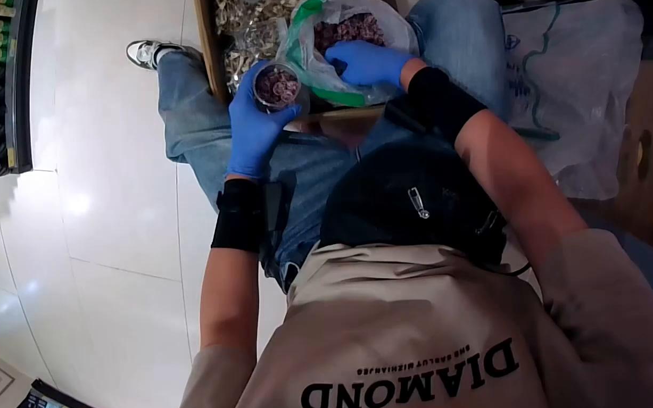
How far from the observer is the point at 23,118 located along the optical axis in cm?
91.8

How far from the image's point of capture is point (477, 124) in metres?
0.365

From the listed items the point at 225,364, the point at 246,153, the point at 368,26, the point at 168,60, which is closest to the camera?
the point at 225,364

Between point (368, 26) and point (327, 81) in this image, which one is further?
point (368, 26)

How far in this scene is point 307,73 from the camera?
507mm

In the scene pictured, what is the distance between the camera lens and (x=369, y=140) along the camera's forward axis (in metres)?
0.486

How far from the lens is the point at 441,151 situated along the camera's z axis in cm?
42.8

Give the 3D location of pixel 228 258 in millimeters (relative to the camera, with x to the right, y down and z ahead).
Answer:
(-133, 76, 433)

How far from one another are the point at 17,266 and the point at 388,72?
79.48 inches

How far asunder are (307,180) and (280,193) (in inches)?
2.00

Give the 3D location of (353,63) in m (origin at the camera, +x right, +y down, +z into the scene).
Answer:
(0.049, -0.223, 0.490)

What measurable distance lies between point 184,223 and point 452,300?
40.65 inches

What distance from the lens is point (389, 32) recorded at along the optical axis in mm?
485

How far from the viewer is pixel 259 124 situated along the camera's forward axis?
47.2cm

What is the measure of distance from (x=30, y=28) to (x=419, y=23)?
1511mm

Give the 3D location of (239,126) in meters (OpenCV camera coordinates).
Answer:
(-0.131, -0.118, 0.478)

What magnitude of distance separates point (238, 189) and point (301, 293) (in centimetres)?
18.3

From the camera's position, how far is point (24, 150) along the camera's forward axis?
954mm

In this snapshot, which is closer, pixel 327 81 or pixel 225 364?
pixel 225 364

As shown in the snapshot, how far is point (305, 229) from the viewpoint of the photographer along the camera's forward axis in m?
0.477

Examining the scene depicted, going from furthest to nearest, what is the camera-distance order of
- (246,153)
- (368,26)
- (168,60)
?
(168,60), (368,26), (246,153)

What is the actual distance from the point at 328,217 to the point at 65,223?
1335 mm
